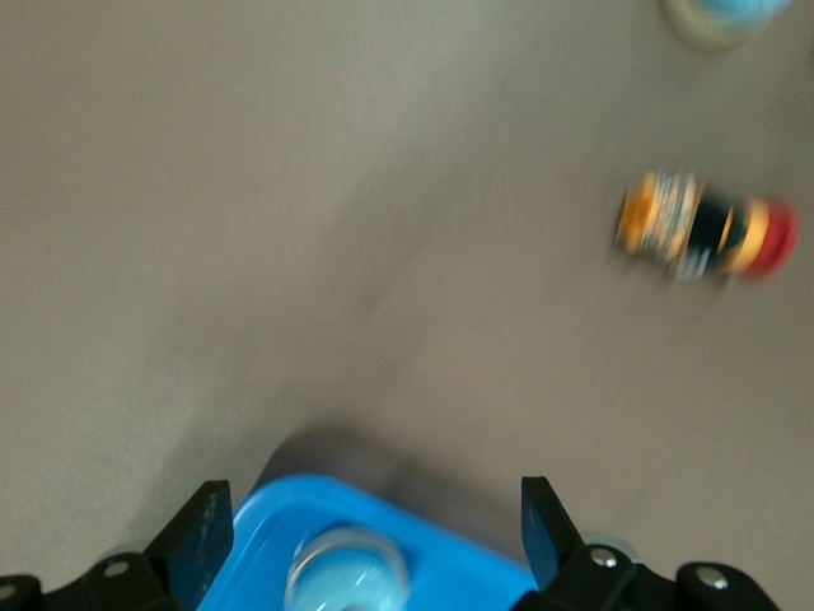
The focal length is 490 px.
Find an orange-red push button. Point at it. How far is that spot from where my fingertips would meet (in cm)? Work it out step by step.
Where the fingertips would meet: at (377, 486), depth: about 16.4 cm
Orange-red push button: at (706, 231), depth: about 24.0 cm
Forward = object depth - fingertip depth = 24.0 - 16.4 = 7.6 cm
Right of the fingertips: about 15.6 cm
Down from the fingertips: about -9.7 cm
Straight-line distance = sqrt(forward^2 + right^2 + down^2) = sqrt(7.6^2 + 15.6^2 + (-9.7)^2) = 19.9 cm
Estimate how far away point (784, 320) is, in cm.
28.9
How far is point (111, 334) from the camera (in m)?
0.240
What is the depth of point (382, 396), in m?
0.263
